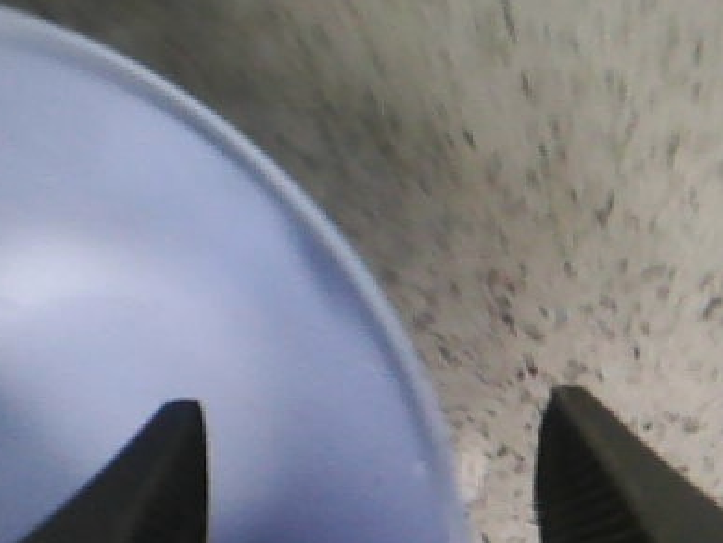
Is pixel (x=56, y=540) further away from the camera than pixel (x=644, y=119)? Answer in JSON.
Answer: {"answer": false}
In this picture, how far from the camera is pixel (x=670, y=76)? (in inches) Answer in JSON.
Answer: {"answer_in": 6.6}
Please identify which of pixel (x=557, y=45) and pixel (x=152, y=429) is nearest the camera. Answer in JSON.
Answer: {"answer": "pixel (x=152, y=429)"}
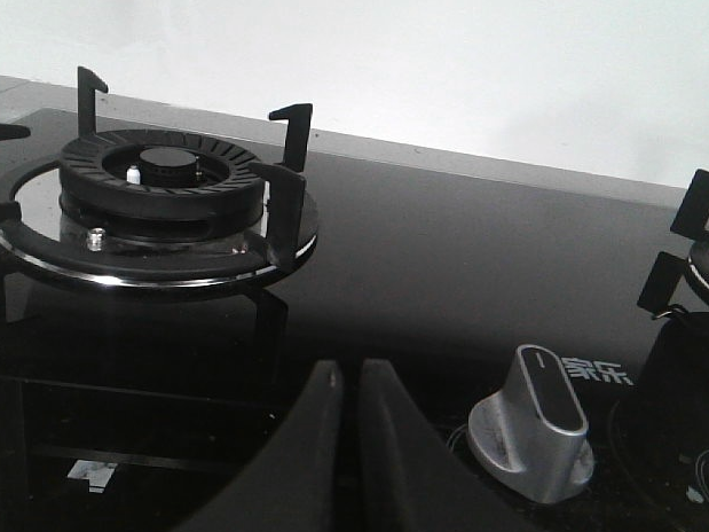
Is pixel (x=104, y=157) further away from the camera than pixel (x=499, y=495)? Answer in JSON.
Answer: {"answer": true}
In this picture, how far from the camera is pixel (x=589, y=484)? (in inches) Answer in JSON.
Answer: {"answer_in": 7.8}
Please identify which of pixel (x=623, y=33) and pixel (x=55, y=384) is nearest the camera. Answer in JSON.
Answer: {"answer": "pixel (x=55, y=384)"}
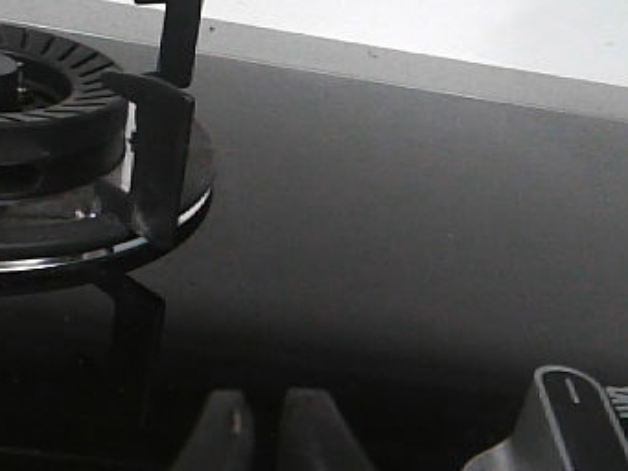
Is pixel (x=301, y=449) further away from the camera than pixel (x=126, y=6)? Answer in JSON.
Answer: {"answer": false}
In this picture, how far from the camera is pixel (x=218, y=39)? (in inches) Answer in JSON.
Answer: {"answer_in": 21.1}
Please identify which of pixel (x=39, y=105) and pixel (x=337, y=424) is nearest the camera. Answer in JSON.
Answer: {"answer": "pixel (x=337, y=424)"}
